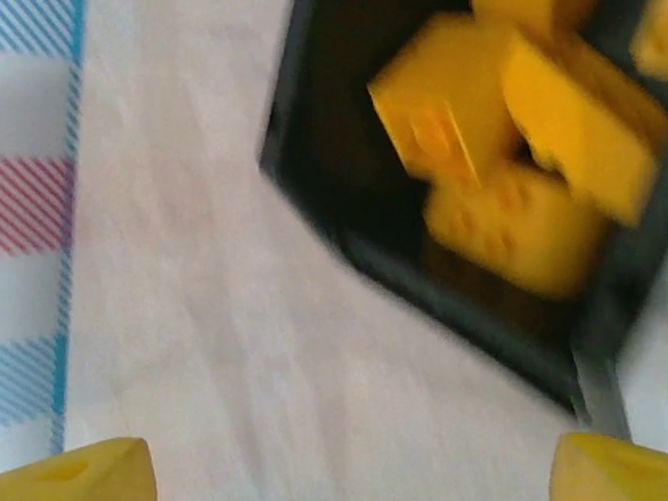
> What depth would a depth sensor at the camera report for the point at (39, 283)?
(A) 1092 millimetres
(B) 2067 millimetres
(C) 577 millimetres
(D) 3912 millimetres
(C)
> Tell me which of the point at (37, 295) and the black bin @ (318, 86) is more distant from the lens.
(A) the black bin @ (318, 86)
(B) the point at (37, 295)
(B)
> Which is farther away in this picture, the point at (380, 184) or the point at (18, 195)?
(A) the point at (18, 195)
(B) the point at (380, 184)
(A)
> In terms of depth, which comes first from the camera: the point at (501, 53) or the point at (408, 426)?
(A) the point at (501, 53)
(B) the point at (408, 426)
(A)
> How far apart, point to point, are the black bin @ (318, 86) and the point at (39, 283)?
(A) 481 millimetres
(B) 884 millimetres
(C) 262 millimetres
(D) 143 millimetres
(A)
> What's the depth of the point at (495, 131) in this frame?
(A) 181 millimetres
(B) 365 millimetres
(C) 90 millimetres
(A)
